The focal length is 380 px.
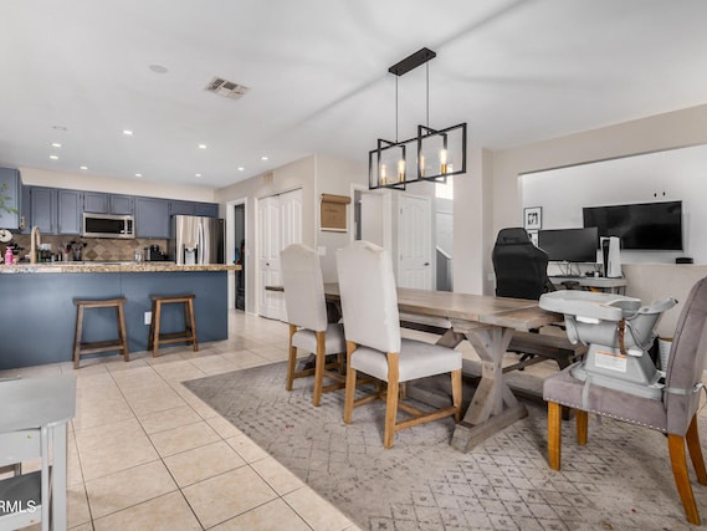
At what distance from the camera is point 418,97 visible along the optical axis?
3315 mm

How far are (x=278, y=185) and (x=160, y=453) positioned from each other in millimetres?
4417

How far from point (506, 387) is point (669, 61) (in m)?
2.52

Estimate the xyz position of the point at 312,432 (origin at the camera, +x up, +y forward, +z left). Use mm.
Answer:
(-943, 2173, 234)

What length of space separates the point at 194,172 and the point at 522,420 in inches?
227

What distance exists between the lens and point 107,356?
373 cm

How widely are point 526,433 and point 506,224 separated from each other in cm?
306

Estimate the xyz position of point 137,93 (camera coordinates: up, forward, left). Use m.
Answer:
(1.44, 3.17, 1.81)

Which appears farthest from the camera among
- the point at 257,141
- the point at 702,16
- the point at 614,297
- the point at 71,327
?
the point at 257,141

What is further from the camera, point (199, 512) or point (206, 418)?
point (206, 418)

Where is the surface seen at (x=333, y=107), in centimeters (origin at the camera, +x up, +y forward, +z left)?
(145, 352, 18)

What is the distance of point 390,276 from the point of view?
2.02m

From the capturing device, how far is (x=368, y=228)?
6109 mm

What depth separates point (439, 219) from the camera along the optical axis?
24.8ft

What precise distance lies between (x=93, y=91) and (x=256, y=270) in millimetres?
3607

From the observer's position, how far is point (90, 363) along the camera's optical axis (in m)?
3.49

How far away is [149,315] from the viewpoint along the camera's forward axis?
3.99m

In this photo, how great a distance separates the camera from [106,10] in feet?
6.87

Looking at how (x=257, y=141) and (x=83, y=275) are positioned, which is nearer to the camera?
(x=83, y=275)

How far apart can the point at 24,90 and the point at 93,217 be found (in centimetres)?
357

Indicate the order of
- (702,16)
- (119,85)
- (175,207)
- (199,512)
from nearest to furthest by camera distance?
(199,512) < (702,16) < (119,85) < (175,207)

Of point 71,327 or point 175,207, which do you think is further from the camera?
point 175,207

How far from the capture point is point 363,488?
65.0 inches
